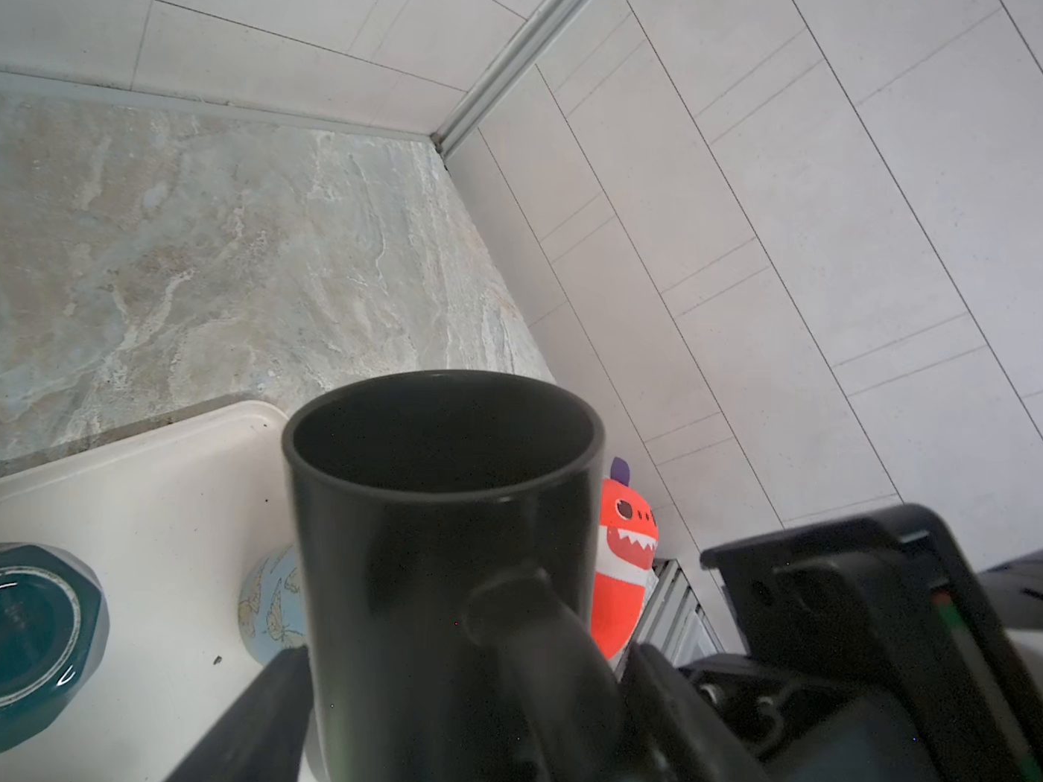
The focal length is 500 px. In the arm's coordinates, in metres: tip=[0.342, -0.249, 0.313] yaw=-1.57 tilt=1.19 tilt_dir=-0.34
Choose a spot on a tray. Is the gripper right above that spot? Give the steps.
Tray: at (165, 507)
Where the gripper would land: (116, 729)
Offset right in the image ≈ -0.011 m (as if seen from straight overhead; perspective puts the point's pixel right of the landing spot)
Offset up in the image ≈ 0.120 m
Image right, in the arm's axes = (cos(yaw), sin(yaw)) = (cos(-1.57), sin(-1.57)) = (0.001, -1.000)
Image up, in the arm's axes = (-sin(yaw), cos(yaw)) = (1.000, 0.001)
Move = offset right × image right + offset up × image up = -0.011 × (0.001, -1.000) + 0.120 × (1.000, 0.001) = (0.120, 0.011) m
Target = tip + move = (0.342, -0.249) + (0.120, 0.011) = (0.462, -0.238) m
Distance to move = √(0.120² + 0.011²) = 0.121 m
Lined up (within 0.02 m)? 0.121 ≥ 0.02, so no
